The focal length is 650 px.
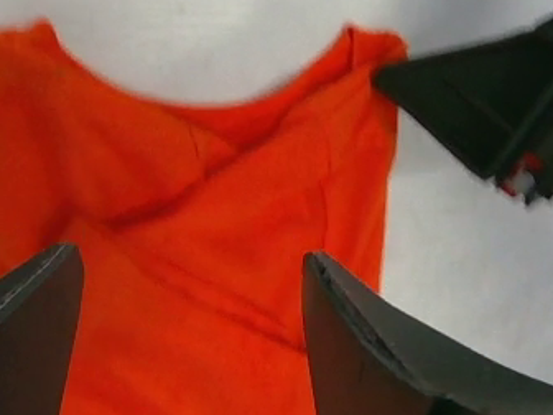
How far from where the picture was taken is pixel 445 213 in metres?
0.396

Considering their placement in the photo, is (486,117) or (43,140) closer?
(43,140)

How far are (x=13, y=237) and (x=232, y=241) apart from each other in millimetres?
93

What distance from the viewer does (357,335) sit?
95 mm

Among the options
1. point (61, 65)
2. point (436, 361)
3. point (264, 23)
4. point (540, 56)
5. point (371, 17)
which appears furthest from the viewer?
point (371, 17)

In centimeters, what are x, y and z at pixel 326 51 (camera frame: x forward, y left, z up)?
(32.0, -2.4, 7.7)

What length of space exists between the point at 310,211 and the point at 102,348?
116mm

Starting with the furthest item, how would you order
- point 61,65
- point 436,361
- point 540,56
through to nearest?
point 540,56
point 61,65
point 436,361

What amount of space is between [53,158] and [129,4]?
0.071m

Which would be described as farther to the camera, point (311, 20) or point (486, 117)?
point (311, 20)

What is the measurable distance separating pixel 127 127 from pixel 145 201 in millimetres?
32

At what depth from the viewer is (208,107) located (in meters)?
0.285

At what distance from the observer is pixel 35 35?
23.3 centimetres

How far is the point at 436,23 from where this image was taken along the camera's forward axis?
362 millimetres

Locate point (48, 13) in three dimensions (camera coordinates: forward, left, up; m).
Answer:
(0.237, 0.088, 0.075)

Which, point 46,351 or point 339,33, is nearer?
point 46,351

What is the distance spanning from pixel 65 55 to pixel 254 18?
92mm

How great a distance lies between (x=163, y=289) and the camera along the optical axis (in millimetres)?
268

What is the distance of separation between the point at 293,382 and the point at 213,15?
177mm

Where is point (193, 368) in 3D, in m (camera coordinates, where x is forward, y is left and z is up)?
(0.282, 0.037, -0.070)

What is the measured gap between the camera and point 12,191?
23.6 cm

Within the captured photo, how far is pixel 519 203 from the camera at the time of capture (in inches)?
17.23

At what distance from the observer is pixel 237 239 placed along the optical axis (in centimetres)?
28.6
